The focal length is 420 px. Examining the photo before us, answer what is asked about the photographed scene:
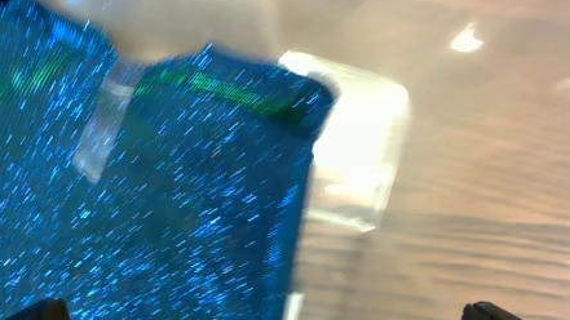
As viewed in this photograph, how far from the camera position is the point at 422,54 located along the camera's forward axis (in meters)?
0.22

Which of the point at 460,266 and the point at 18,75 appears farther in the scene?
the point at 460,266

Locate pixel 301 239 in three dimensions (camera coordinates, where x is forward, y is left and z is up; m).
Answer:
(0.218, -0.009, -0.041)

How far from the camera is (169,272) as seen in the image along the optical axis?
6.45 inches

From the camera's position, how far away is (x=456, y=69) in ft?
0.72

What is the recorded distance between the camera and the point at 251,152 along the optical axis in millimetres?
171

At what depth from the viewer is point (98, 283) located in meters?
0.16

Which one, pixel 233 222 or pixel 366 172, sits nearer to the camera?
pixel 233 222

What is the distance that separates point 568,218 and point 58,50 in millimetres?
256

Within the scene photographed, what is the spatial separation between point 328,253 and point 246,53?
0.366 ft

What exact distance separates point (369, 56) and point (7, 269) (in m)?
0.19

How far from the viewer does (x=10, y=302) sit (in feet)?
0.52

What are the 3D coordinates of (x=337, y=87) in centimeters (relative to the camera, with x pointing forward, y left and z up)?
(21.8, -2.7, 3.7)

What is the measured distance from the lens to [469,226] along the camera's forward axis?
22.0 cm

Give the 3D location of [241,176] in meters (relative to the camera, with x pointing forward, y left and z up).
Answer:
(0.170, 0.018, -0.007)

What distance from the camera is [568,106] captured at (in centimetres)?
22.1

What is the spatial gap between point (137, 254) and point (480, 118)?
17.9 centimetres

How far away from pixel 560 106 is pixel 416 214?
3.62 inches

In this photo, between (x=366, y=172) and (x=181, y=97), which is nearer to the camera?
(x=181, y=97)

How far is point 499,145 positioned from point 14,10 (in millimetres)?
234

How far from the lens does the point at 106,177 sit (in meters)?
0.16
